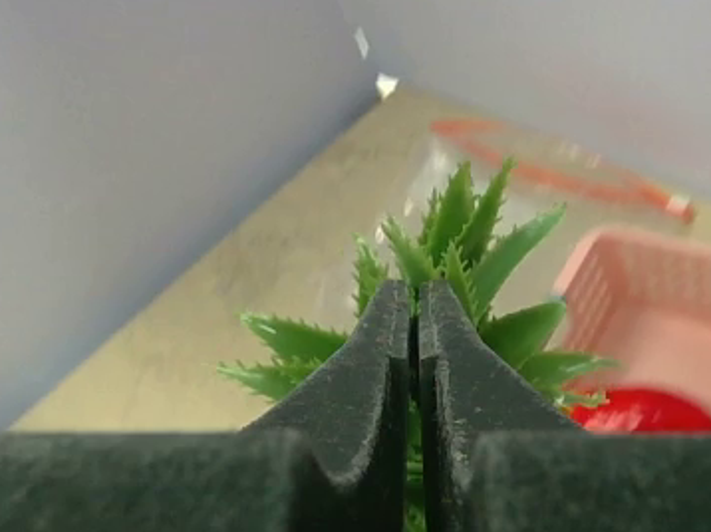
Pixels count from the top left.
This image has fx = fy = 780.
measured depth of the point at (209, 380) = 72.5 centimetres
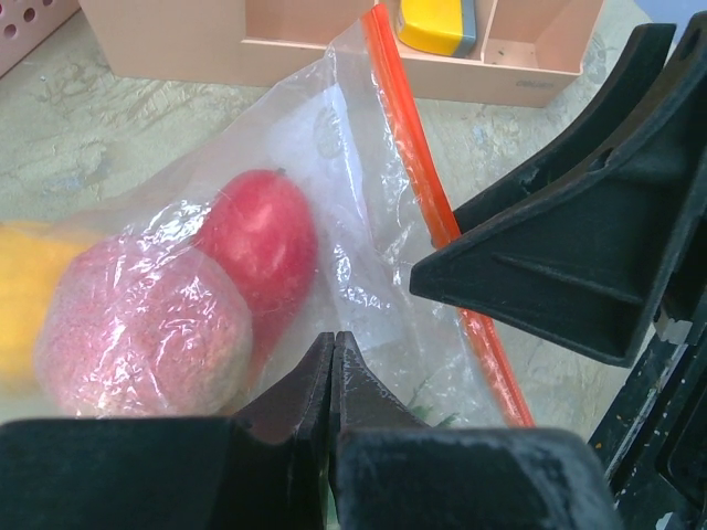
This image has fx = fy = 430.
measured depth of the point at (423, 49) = 29.7 centimetres
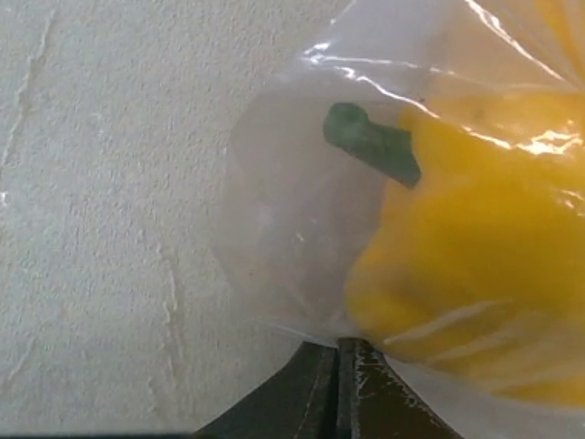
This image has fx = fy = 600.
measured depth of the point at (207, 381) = 15.0 centimetres
